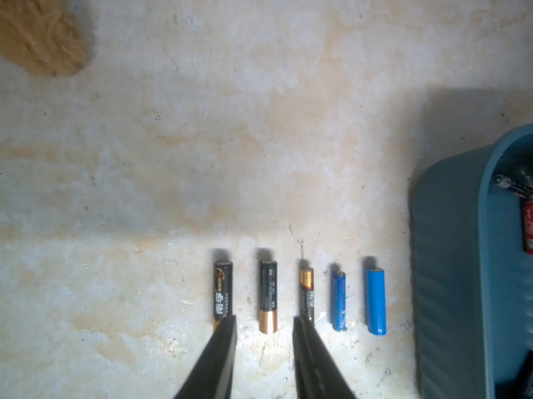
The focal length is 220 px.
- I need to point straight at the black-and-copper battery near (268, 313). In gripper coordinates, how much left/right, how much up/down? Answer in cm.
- To line the gripper up with the black-and-copper battery near (268, 313) in its own frame, it should move 0.2 cm left and 5.4 cm down.
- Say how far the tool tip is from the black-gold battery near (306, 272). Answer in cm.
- Distance is 8.1 cm.
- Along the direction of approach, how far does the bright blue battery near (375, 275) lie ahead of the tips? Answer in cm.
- 7.1 cm in the pointing direction.
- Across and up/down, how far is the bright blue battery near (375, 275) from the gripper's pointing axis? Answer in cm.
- The alignment correction needed for the bright blue battery near (375, 275) in the tool frame is 8.2 cm right and 4.2 cm down.
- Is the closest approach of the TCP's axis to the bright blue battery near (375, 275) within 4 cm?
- no
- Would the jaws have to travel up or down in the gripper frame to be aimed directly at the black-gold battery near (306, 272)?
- In the gripper's frame, pointing straight at the black-gold battery near (306, 272) requires the gripper to move down.
